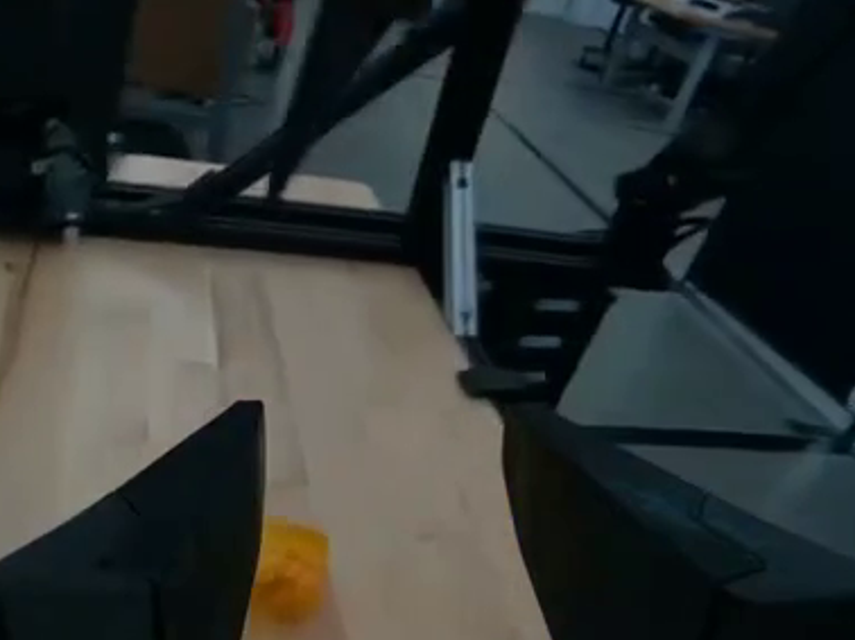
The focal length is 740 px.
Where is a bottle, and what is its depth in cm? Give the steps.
Location: (288, 571)
Edge pixels: (284, 625), (302, 522)
Span in pixels = √((302 - 284)² + (625 - 522)²) = 105 px
Real span ≈ 5.1 cm
Depth = focal length · real span / span in pixels = 740 · 5.1 / 105 = 35.9 cm
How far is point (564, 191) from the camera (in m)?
3.461
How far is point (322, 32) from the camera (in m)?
0.208
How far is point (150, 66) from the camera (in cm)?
229.0
